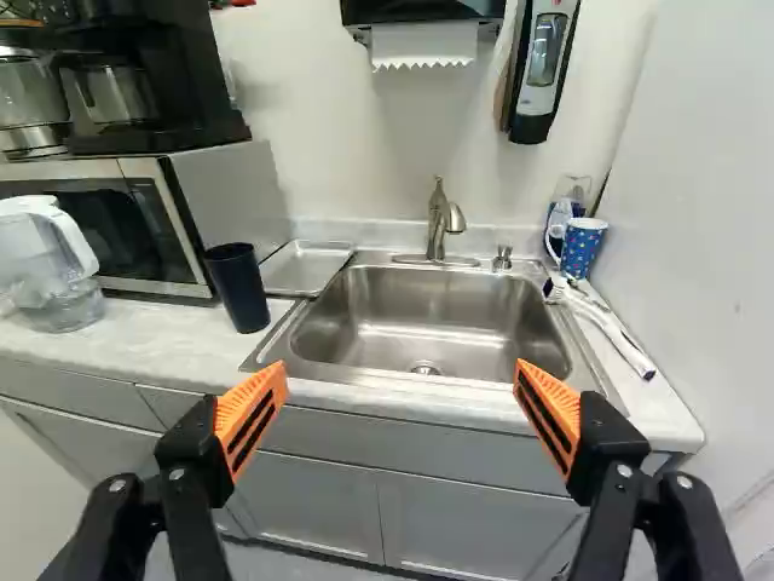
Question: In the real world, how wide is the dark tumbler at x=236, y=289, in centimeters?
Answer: 7.7 cm

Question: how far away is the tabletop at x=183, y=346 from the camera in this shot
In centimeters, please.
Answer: 54.0 cm

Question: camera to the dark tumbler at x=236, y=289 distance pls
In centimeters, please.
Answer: 50.7 cm

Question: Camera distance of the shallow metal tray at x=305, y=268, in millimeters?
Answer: 782 mm

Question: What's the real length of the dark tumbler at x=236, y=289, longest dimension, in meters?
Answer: 0.171 m

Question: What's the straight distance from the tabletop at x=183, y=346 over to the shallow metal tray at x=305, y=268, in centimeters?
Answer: 33.8 cm

